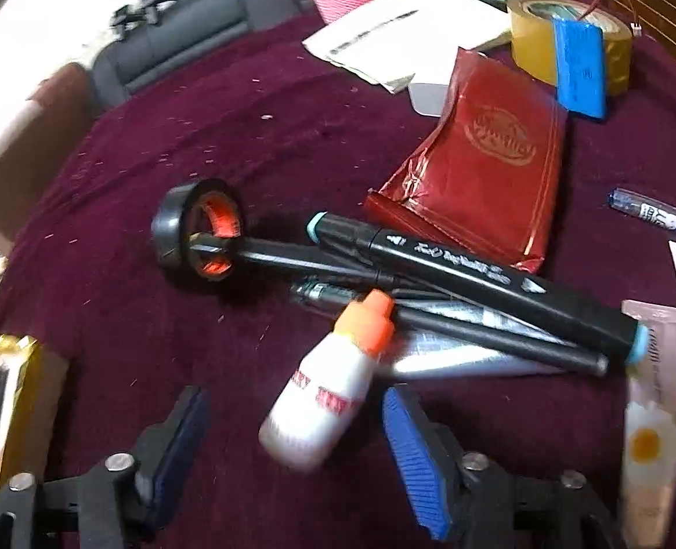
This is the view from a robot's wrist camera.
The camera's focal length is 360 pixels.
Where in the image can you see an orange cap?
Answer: (x=371, y=322)
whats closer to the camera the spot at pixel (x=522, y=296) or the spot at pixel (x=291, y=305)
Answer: Going with the spot at pixel (x=522, y=296).
